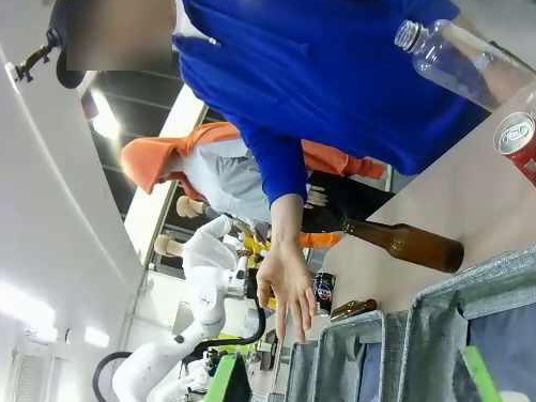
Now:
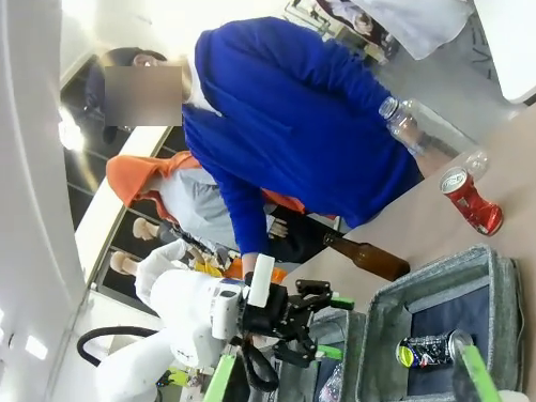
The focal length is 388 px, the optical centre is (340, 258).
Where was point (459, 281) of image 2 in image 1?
[532, 281]
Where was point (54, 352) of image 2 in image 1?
[116, 338]
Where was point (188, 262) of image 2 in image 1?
[238, 235]
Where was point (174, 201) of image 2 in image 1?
[200, 180]
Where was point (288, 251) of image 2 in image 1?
[331, 221]
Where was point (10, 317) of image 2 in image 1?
[62, 314]
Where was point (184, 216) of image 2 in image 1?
[212, 195]
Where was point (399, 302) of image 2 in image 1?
[450, 303]
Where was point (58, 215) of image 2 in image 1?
[100, 205]
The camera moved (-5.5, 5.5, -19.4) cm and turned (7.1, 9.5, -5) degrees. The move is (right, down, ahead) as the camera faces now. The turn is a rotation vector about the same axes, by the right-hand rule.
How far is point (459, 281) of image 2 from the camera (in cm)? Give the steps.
Match in image 1: (532, 281)
Lens distortion: too large to triangulate
Depth by eye ≈ 61.0 cm
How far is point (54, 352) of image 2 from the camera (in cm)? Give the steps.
Match in image 1: (116, 338)
Lens distortion: too large to triangulate
Depth by eye ≈ 422.8 cm
